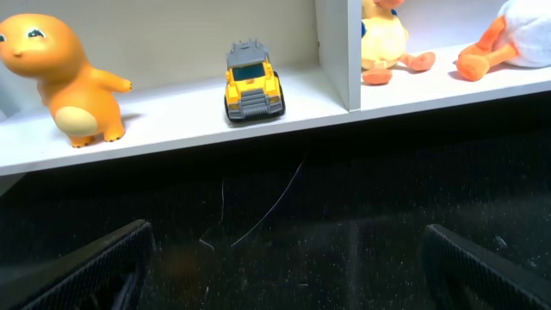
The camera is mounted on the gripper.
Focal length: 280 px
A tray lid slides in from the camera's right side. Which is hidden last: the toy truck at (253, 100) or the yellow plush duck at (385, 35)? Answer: the toy truck
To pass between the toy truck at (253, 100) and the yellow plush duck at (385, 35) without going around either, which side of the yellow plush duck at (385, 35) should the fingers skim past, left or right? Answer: left
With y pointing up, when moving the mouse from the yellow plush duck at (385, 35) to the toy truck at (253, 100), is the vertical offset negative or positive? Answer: negative
